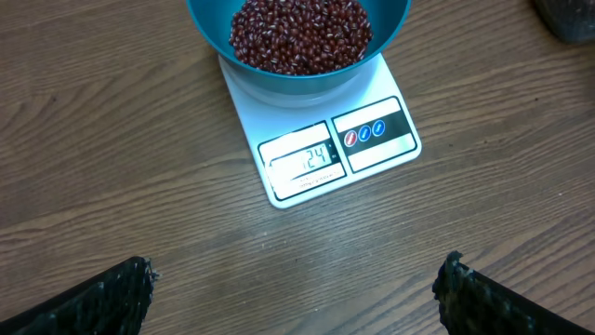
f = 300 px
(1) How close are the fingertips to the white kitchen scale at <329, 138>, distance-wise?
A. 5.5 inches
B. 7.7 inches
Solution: B
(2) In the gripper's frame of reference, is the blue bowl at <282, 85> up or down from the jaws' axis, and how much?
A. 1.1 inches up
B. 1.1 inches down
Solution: A
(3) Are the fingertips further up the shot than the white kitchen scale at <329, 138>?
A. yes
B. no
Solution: B
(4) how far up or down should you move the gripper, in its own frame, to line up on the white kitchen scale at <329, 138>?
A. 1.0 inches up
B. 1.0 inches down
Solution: B
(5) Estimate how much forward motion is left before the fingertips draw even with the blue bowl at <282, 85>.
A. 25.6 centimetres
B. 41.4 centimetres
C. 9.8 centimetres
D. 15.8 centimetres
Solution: D
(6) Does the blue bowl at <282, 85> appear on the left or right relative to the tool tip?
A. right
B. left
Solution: B
